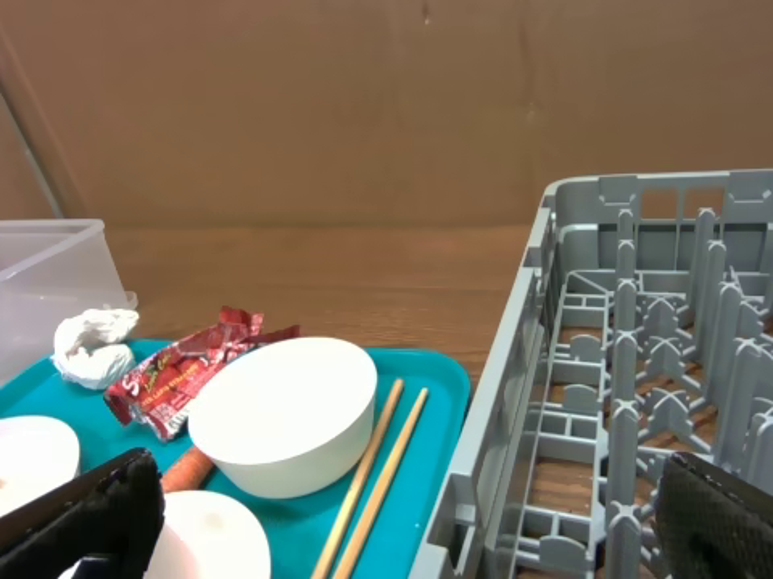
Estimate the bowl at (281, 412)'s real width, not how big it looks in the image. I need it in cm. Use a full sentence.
The span of the bowl at (281, 412) from edge to edge is 11 centimetres.
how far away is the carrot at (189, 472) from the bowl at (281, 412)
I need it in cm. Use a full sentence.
The actual distance between the bowl at (281, 412) and the carrot at (189, 472) is close to 7 centimetres.
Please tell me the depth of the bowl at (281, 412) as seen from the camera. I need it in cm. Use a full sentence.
The distance between the lens and the bowl at (281, 412) is 33 centimetres.
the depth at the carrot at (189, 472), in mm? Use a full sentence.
From the viewpoint of this photo, the carrot at (189, 472) is 323 millimetres away.
